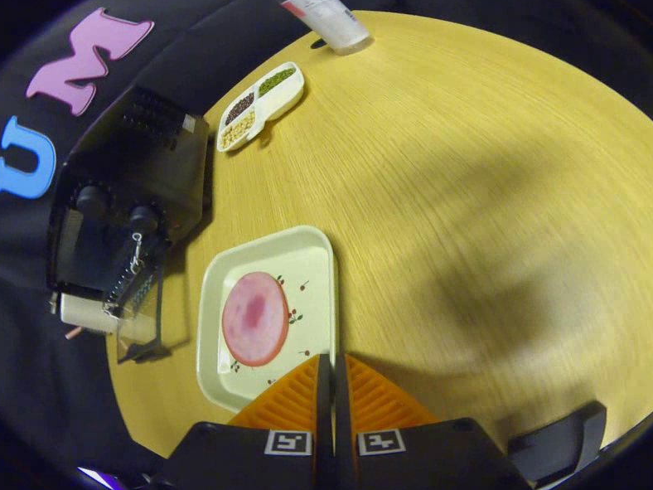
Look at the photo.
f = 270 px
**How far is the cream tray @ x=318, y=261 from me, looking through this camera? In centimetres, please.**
19.6 centimetres.

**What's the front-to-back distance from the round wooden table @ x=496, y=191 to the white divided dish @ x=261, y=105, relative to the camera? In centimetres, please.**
16.8 centimetres.

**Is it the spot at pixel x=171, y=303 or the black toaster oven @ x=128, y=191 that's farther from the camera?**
The spot at pixel x=171, y=303.

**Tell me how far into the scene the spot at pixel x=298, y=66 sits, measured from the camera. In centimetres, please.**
33.2 centimetres.

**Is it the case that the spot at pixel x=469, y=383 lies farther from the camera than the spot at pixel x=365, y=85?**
No.

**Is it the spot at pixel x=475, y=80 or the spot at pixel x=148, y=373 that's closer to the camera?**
The spot at pixel x=475, y=80.

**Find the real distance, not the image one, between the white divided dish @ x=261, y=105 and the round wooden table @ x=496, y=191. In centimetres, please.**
30.6 centimetres.

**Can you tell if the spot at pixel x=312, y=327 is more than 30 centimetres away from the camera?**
No.

